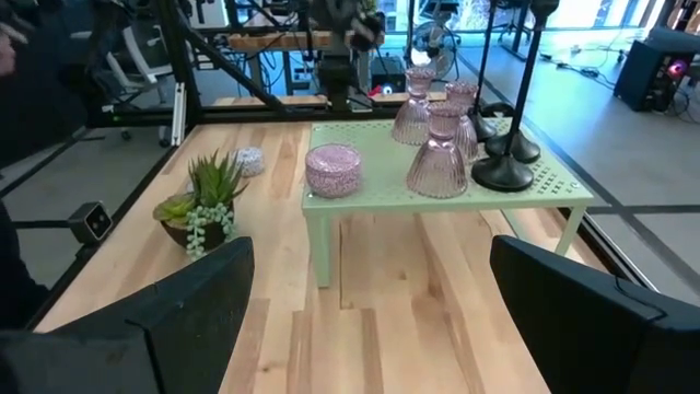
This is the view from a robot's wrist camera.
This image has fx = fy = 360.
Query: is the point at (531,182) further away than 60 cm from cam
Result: Nope.
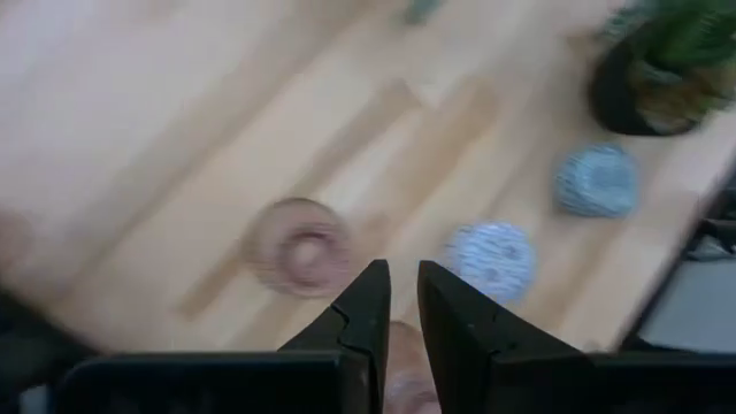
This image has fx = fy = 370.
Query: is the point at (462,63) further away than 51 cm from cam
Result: Nope.
